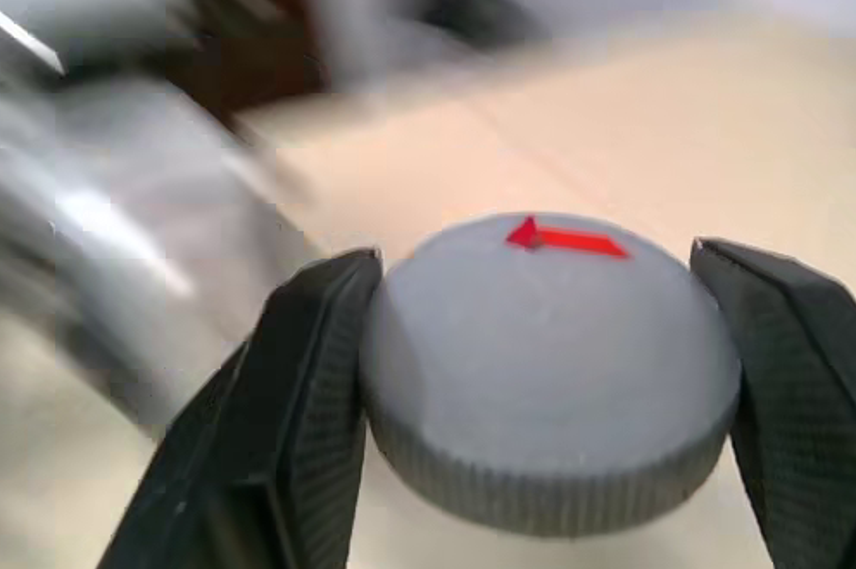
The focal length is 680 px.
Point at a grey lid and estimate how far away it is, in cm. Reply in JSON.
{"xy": [547, 371], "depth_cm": 8.0}
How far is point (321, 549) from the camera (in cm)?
6.7
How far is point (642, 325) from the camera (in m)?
0.086
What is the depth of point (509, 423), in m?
0.074
